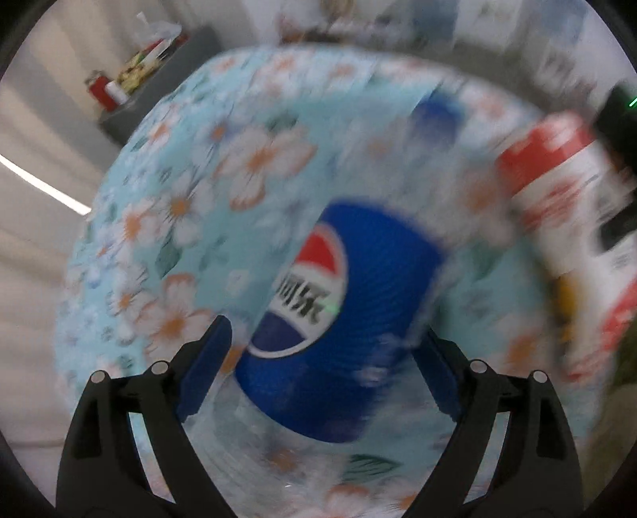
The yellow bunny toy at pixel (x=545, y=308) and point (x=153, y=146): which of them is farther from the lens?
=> yellow bunny toy not found
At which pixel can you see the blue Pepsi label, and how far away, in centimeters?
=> (x=339, y=303), 6.7 cm
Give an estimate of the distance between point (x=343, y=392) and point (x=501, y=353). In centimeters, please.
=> 10.2
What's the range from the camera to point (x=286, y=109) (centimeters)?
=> 16.7
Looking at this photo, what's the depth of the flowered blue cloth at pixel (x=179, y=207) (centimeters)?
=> 16.0
